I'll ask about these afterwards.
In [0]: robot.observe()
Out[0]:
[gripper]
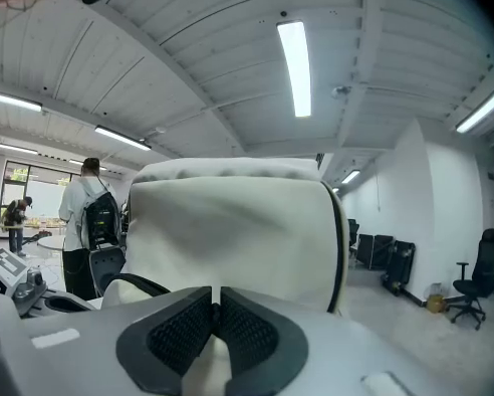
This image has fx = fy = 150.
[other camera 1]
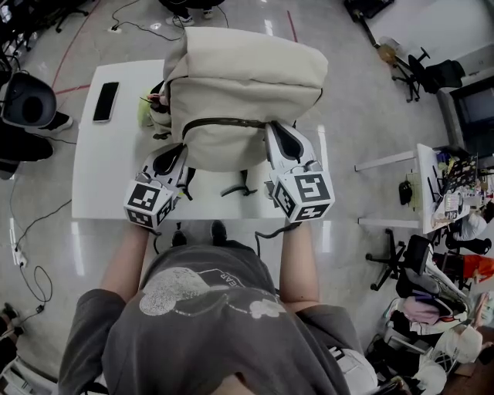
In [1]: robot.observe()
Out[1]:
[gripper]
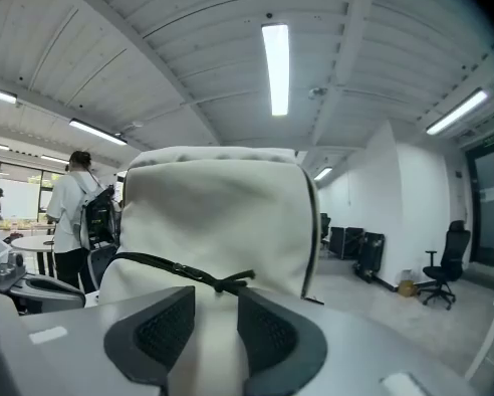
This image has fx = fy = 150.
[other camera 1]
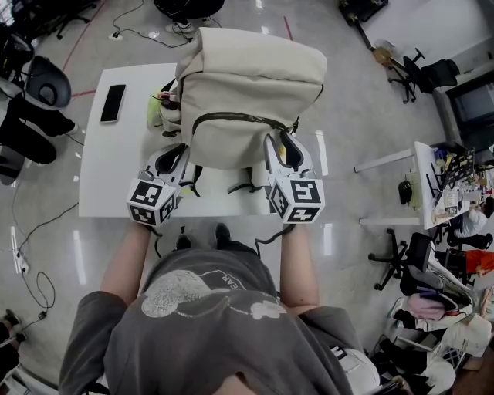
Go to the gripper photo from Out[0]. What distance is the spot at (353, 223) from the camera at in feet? 12.7 ft
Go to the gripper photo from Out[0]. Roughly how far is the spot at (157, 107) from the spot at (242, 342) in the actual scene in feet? 9.7 ft
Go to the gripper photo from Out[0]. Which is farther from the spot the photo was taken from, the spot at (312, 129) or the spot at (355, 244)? the spot at (355, 244)
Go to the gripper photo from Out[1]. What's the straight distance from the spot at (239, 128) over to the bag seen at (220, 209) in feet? 10.5 ft
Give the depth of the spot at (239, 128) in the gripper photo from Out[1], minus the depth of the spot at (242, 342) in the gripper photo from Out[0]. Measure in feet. 9.7 ft
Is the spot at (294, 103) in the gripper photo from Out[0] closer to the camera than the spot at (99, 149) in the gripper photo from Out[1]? yes
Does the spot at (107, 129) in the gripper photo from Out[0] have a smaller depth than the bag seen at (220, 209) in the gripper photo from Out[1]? no
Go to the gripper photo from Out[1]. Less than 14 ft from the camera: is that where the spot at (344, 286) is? yes
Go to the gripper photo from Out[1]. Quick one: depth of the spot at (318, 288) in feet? 7.0 ft
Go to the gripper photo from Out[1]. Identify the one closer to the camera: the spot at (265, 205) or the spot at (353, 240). the spot at (265, 205)
